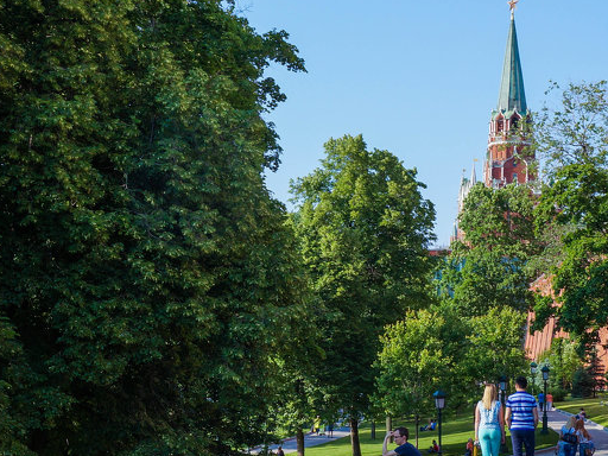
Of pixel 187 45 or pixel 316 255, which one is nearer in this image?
pixel 187 45

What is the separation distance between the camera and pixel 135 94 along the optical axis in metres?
17.8

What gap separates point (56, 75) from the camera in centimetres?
1632

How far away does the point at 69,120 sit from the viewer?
16.1m

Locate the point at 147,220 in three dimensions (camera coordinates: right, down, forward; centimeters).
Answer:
(-252, -12, 1654)

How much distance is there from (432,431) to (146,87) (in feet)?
167

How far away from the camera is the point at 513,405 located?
15966mm

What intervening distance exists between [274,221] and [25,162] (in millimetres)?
5035

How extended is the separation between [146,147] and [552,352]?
59.2 meters

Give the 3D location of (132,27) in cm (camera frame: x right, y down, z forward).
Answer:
(-314, -365, 1896)

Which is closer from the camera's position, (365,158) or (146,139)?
(146,139)

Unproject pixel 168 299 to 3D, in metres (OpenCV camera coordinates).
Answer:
(-2.23, 1.19, 16.76)

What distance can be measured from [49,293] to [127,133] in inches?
116

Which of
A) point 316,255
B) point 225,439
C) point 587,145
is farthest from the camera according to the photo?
point 587,145

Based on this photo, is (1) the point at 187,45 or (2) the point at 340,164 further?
(2) the point at 340,164

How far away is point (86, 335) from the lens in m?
15.9

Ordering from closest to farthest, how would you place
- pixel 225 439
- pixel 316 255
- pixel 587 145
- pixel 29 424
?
pixel 29 424
pixel 225 439
pixel 316 255
pixel 587 145

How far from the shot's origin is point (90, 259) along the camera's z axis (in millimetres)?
16491

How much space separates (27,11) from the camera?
1730cm

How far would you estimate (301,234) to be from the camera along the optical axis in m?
42.7

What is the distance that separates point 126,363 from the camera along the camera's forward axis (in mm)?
16795

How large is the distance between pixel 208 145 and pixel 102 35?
2.52 meters

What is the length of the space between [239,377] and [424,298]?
30.2 meters
